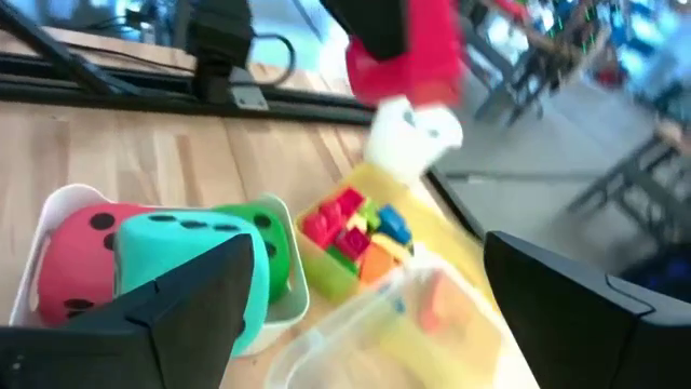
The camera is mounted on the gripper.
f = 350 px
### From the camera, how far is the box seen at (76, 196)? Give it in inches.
Approximately 11.0in.

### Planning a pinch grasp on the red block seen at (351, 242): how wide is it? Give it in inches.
Approximately 1.3in.

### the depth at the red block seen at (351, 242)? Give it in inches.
Approximately 16.1in.

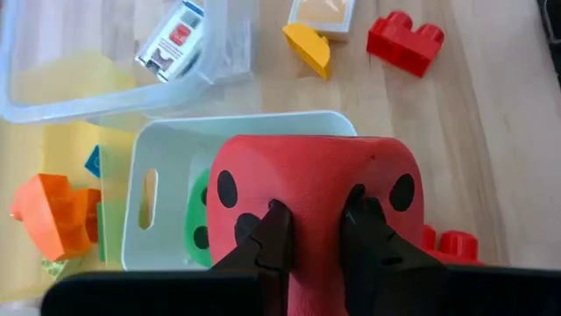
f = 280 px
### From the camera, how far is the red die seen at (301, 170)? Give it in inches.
Approximately 3.7in.

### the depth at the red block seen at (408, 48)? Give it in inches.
Approximately 9.9in.

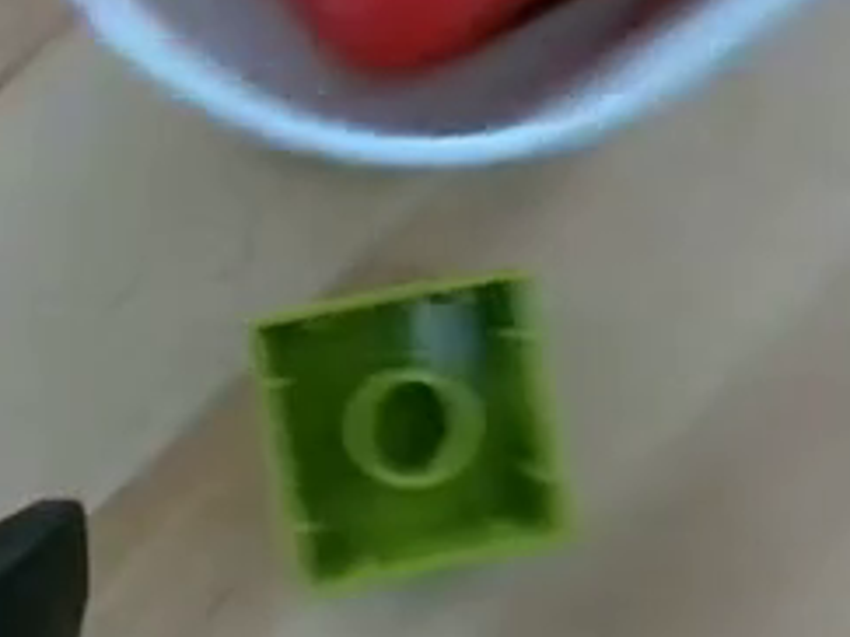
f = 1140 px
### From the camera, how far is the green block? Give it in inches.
Approximately 5.1in.

